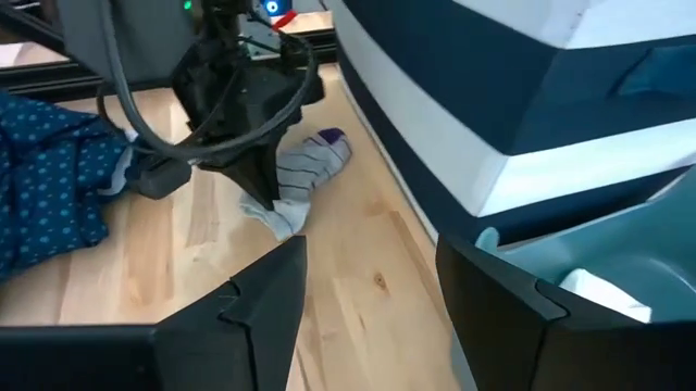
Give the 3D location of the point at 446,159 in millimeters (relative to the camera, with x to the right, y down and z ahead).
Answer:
(70, -24, 248)

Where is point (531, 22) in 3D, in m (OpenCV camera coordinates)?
(0.075, -0.070, 0.143)

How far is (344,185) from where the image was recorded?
1.268 ft

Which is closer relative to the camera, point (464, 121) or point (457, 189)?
point (464, 121)

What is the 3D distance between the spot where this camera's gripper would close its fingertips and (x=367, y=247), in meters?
0.230

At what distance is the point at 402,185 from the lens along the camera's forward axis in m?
0.366

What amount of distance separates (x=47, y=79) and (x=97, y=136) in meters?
0.228

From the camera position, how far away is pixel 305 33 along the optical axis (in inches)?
22.42

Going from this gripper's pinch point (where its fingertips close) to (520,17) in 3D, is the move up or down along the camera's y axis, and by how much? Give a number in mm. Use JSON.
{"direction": "up", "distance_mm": 92}

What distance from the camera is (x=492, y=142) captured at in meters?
0.196

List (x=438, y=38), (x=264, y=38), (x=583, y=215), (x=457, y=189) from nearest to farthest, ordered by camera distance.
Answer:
(x=438, y=38) → (x=457, y=189) → (x=583, y=215) → (x=264, y=38)

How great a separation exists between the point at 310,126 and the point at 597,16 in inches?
13.64

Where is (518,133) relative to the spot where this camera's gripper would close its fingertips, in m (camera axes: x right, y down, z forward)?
(0.076, -0.049, 0.069)

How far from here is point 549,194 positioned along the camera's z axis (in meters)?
0.251

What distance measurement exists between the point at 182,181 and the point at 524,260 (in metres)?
0.253

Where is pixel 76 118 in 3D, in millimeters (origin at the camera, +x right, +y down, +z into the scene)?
(-254, -71, 332)

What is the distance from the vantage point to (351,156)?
415mm

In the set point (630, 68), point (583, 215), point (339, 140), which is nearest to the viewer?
point (630, 68)

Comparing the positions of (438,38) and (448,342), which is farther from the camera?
(448,342)

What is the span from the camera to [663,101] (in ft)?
0.629

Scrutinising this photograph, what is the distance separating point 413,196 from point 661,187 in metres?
0.213

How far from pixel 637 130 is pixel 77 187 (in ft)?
1.399

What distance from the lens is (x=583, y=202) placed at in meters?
0.282

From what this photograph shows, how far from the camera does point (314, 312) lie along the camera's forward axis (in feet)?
0.969

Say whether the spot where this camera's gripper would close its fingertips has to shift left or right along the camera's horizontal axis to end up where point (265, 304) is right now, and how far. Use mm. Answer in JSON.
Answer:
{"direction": "left", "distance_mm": 26}

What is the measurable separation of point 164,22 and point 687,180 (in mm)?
380

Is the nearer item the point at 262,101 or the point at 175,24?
the point at 175,24
